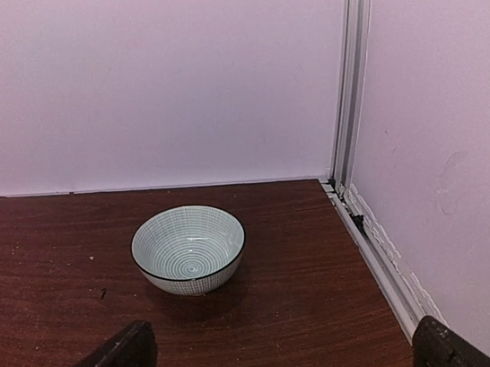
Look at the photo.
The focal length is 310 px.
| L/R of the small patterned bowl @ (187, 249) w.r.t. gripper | Left |
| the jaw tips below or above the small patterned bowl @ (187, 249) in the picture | Below |
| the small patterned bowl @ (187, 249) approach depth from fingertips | 188 millimeters |
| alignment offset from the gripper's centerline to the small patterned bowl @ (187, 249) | 99 millimeters left; 105 millimeters down |
